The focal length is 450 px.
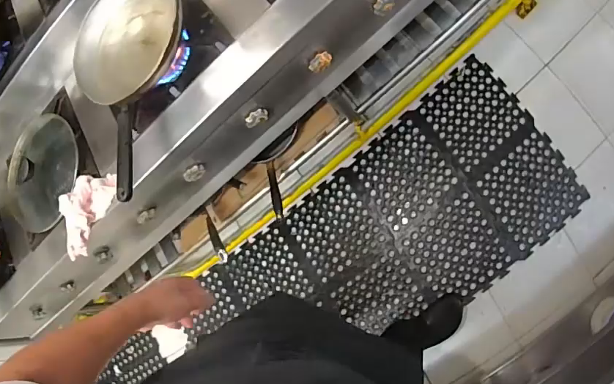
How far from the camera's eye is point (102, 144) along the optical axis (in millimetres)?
971

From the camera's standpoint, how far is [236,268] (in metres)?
1.612

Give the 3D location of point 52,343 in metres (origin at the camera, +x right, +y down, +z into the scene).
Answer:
(-0.240, 0.153, 0.371)

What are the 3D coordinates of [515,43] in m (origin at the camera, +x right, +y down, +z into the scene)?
(0.709, -0.463, 1.312)

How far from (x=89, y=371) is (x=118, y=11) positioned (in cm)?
72.5

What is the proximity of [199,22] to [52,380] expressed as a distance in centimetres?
71.9

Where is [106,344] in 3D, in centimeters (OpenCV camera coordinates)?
(-22.0, 17.8, 45.6)

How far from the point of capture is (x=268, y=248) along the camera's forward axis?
1569 millimetres

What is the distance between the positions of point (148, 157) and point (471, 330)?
3.521 feet

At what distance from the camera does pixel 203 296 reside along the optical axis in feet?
2.262

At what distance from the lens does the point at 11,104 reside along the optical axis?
3.521ft

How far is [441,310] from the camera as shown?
130.7 centimetres

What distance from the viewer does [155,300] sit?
0.574m

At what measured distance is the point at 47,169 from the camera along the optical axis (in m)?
0.954

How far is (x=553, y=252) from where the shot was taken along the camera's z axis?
1217 millimetres
